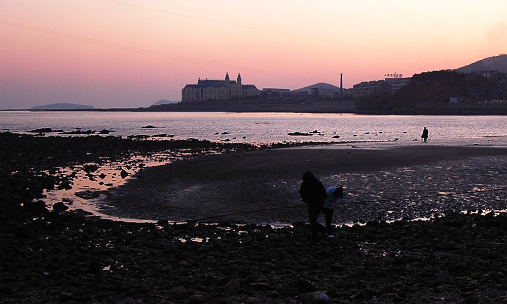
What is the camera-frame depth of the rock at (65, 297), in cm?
734.4
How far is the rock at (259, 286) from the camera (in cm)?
784.8
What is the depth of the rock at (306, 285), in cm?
758.2
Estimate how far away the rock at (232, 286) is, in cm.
784.0
